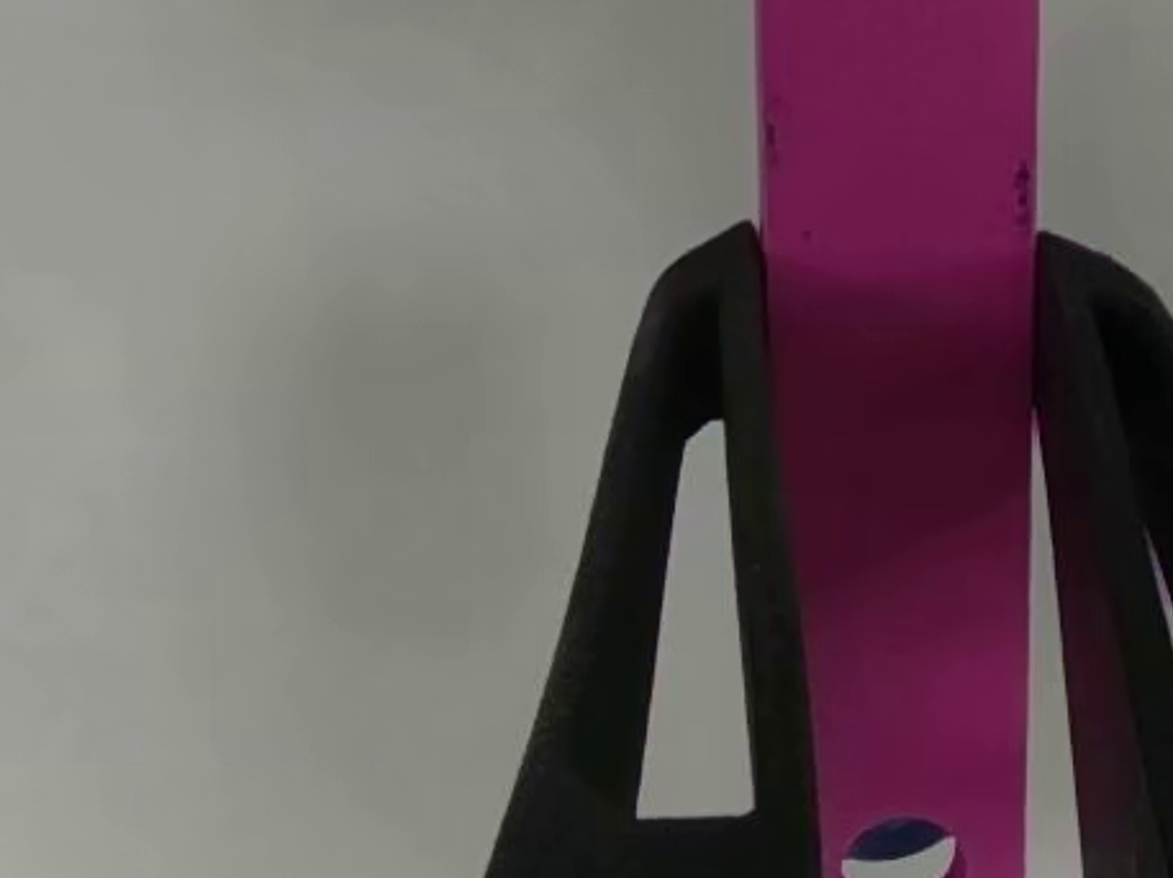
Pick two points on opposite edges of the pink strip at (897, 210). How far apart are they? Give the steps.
True size ≈ 1.9 cm
Edges: (761, 209), (1036, 212)
Size in pixels = √((1036 - 761)² + (212 - 209)²) = 275 px
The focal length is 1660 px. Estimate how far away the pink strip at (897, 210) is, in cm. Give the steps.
Depth = focal length × true size / size in pixels = 1660 × 1.9 / 275 = 11.5 cm
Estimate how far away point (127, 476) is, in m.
0.177
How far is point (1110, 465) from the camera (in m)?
0.101
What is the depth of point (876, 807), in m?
0.127
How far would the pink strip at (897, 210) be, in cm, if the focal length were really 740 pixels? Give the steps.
Depth = focal length × true size / size in pixels = 740 × 1.9 / 275 = 5.1 cm
